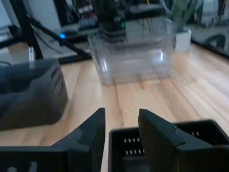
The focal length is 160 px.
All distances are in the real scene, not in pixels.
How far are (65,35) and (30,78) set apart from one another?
23.87 inches

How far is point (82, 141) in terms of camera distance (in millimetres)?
61

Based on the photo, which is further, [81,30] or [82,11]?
[81,30]

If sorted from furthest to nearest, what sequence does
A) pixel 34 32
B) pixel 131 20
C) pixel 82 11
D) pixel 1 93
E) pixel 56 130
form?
1. pixel 131 20
2. pixel 34 32
3. pixel 82 11
4. pixel 1 93
5. pixel 56 130

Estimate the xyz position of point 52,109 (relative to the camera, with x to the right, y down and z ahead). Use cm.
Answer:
(-14.7, 5.6, 35.8)

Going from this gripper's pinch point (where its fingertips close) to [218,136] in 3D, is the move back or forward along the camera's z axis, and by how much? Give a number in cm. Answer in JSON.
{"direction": "forward", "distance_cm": 10.6}

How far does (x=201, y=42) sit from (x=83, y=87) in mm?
522

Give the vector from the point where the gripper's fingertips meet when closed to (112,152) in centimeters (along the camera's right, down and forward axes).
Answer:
(-1.0, 7.6, 11.1)

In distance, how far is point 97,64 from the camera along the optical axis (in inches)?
17.93

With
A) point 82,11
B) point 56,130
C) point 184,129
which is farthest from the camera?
point 82,11

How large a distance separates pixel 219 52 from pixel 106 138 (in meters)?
0.514

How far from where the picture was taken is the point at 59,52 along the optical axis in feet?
2.473

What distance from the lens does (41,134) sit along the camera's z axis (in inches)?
13.52

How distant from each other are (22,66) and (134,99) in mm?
326

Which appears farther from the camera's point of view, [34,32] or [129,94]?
[34,32]

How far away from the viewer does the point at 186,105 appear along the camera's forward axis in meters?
0.364

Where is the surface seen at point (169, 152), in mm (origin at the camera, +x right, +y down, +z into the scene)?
(23, 28, 65)

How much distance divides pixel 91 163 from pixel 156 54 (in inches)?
16.69

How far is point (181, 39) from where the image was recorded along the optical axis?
0.619 m

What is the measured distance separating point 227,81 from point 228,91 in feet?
0.164

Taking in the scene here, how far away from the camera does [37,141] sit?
0.328 meters

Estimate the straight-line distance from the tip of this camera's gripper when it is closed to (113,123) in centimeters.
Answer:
24.7

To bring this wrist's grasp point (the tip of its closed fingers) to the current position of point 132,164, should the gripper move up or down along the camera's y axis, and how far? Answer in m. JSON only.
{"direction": "down", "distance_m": 0.110}

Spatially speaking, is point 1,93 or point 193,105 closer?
point 193,105

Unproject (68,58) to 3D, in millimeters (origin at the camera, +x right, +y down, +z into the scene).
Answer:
(-217, -132, 727)

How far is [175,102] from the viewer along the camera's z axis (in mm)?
378

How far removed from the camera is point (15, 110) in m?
0.338
